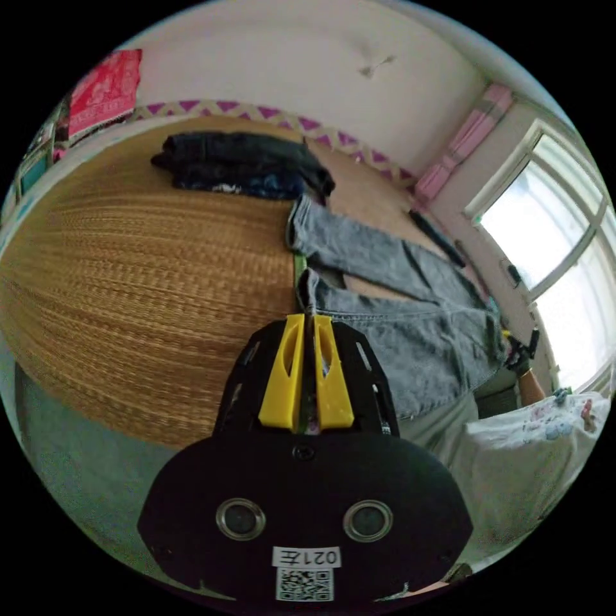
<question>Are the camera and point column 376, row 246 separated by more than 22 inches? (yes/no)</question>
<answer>no</answer>
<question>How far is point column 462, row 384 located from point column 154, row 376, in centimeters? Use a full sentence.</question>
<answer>The actual distance between point column 462, row 384 and point column 154, row 376 is close to 56.0 centimeters.</answer>
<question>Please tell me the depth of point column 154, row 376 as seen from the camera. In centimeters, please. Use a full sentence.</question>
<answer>From the viewpoint of this photo, point column 154, row 376 is 11.9 centimeters away.</answer>
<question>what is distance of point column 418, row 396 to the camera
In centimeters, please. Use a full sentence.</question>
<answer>The z-distance from the camera to point column 418, row 396 is 26.6 centimeters.</answer>
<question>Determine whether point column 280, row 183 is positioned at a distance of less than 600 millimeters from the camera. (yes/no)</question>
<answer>yes</answer>
